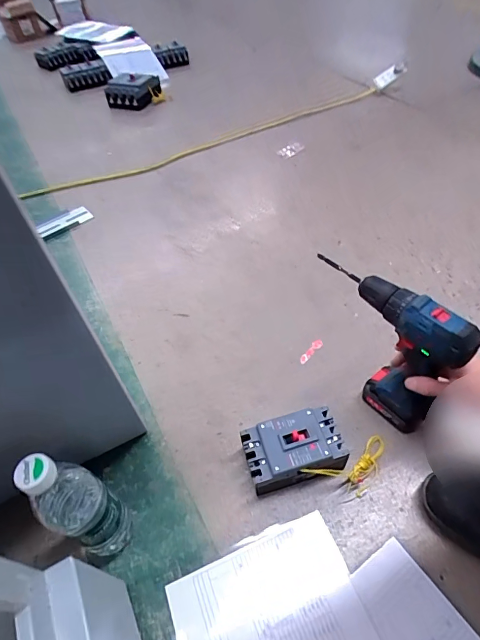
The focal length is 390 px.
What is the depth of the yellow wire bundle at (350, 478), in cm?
53.7
